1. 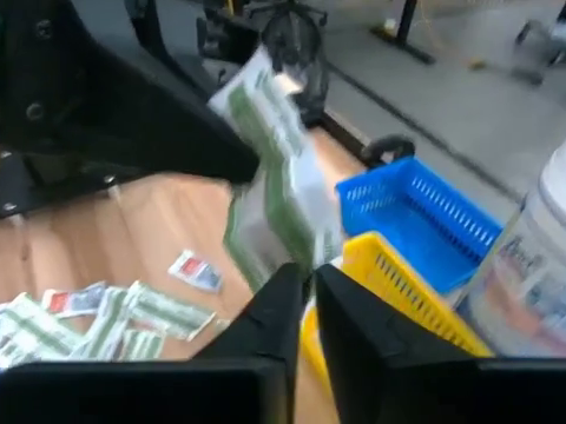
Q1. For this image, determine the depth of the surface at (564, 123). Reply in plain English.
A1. That's 93.2 in.

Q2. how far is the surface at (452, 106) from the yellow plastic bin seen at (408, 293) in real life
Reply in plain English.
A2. About 96.2 in.

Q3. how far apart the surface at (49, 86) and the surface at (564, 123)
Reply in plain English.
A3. Looks like 115.4 in.

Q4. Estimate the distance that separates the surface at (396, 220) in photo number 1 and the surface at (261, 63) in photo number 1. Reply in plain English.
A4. About 14.3 in.

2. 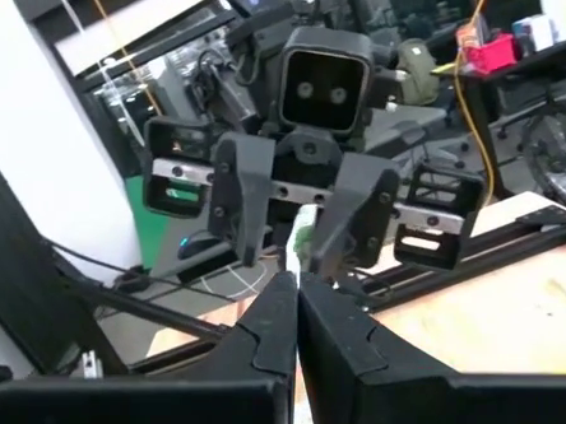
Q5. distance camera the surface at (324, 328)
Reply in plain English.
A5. Looks like 2.9 in.

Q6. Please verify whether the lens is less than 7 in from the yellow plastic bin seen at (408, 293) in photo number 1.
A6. No

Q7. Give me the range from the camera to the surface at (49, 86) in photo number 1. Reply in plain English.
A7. Close to 4.5 in.

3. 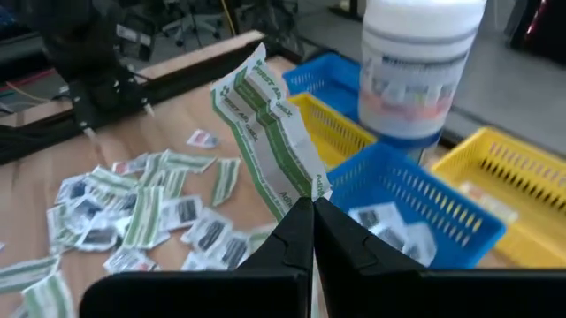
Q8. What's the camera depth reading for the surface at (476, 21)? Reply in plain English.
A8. It's 9.8 in away.

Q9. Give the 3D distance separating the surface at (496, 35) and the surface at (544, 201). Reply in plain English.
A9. Somewhere around 119.1 in.

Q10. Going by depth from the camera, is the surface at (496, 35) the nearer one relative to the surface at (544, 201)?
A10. No

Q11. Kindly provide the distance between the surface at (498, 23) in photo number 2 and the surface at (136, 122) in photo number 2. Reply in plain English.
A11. The distance is about 105.3 in.

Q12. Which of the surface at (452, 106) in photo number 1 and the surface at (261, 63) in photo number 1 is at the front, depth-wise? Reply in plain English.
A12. Looks like the surface at (261, 63) in photo number 1.

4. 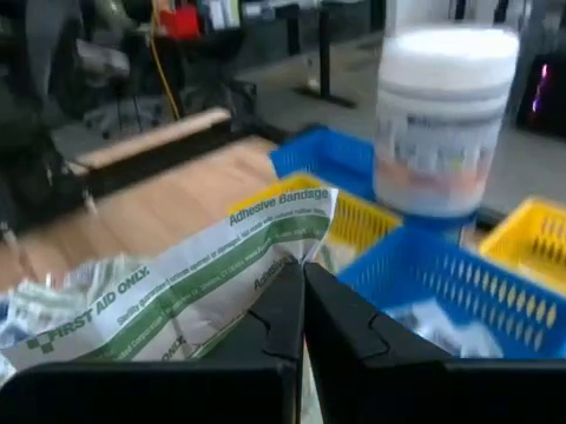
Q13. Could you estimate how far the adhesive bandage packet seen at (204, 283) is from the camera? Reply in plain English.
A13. 3.9 in.

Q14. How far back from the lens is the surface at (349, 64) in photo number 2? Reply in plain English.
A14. It's about 8.5 in away.

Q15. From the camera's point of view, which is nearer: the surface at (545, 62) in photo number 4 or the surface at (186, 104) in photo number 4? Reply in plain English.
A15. The nearer one is the surface at (545, 62) in photo number 4.

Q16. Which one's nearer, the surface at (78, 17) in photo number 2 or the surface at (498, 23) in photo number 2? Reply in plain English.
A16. It's the surface at (498, 23) in photo number 2.

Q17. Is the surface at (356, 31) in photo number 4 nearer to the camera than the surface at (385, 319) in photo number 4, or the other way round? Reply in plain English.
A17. The surface at (385, 319) in photo number 4 is in front.

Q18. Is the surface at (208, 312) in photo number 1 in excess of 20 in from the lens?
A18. No

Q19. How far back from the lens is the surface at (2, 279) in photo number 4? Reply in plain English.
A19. I'd estimate 16.6 in.

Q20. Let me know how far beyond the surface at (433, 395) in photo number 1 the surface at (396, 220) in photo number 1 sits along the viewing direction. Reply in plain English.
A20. My estimate is 16.0 in.

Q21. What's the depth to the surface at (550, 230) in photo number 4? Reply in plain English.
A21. Roughly 14.7 in.

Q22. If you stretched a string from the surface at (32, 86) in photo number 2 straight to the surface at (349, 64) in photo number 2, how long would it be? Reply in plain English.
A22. approx 134.1 in

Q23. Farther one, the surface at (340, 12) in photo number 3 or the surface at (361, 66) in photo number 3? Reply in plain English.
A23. The surface at (340, 12) in photo number 3, it's more distant.

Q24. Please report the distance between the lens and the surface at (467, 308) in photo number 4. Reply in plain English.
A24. The surface at (467, 308) in photo number 4 sits about 13.4 in away.

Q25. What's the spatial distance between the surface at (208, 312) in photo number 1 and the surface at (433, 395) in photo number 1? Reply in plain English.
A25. Roughly 12.9 in in a straight line.

